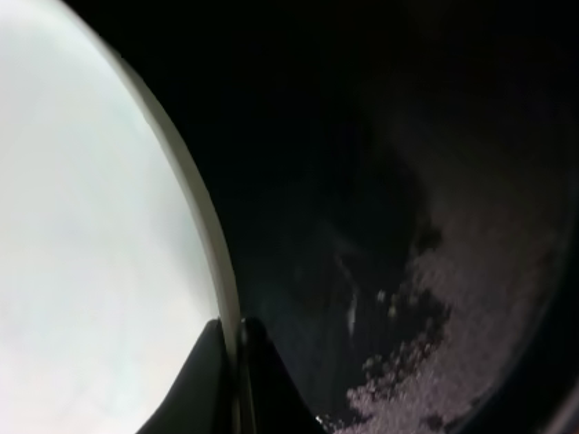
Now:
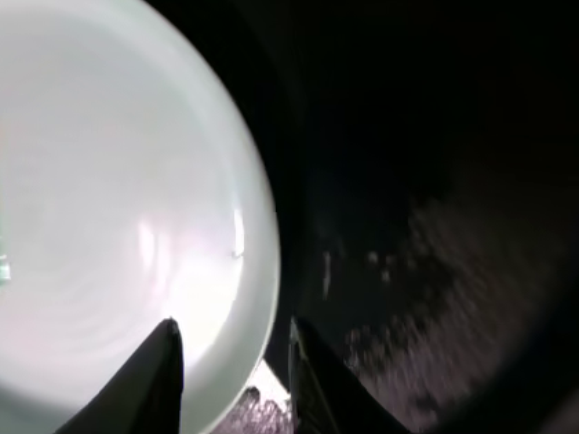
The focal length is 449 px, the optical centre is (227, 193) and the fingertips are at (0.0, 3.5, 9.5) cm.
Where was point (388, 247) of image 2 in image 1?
[392, 288]
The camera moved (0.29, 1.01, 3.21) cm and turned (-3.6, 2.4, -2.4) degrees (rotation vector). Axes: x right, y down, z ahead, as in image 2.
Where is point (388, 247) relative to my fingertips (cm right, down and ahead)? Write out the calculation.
Match in image 1: (392, 288)
Lens distortion: small
Without the rotation = (392, 288) rotated by (3.6, -2.4, 2.4) degrees = (366, 264)
Parallax in x = 366 - 388 = -22 px
Pixels from centre = 366 - 227 = 139 px
Depth = (focal length * move right - pixels from centre * move ahead) / parallax = (449 * 0.29 - 139 * 3.21) / (-22) = (130.21 - 446.19) / (-22) = -315.98 / (-22) = 14.4 cm
Right of the camera = (x - centre x) * depth / focal length = (388 - 227) * 14.4 / 449 = 5.2 cm
Down from the camera = (y - centre y) * depth / focal length = (247 - 193) * 14.4 / 449 = 1.7 cm
From the fingertips = (right, down, depth) - fingertips = (5.2, 1.7, 14.4) - (0.0, 3.5, 9.5) = (5.2, -1.8, 4.9) cm
Would closing now pinch that exact spot? no
